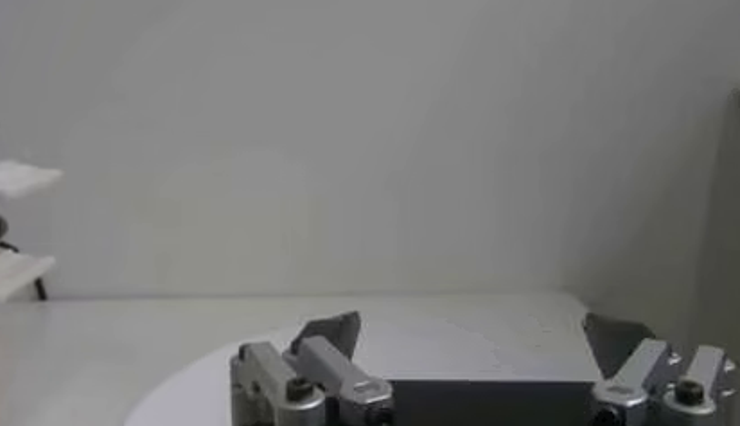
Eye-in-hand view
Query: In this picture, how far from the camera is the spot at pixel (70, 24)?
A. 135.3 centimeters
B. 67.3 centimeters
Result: B
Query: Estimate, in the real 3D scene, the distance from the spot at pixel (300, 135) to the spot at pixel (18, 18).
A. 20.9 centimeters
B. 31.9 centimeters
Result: B
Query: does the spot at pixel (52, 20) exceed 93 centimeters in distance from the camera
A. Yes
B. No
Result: B
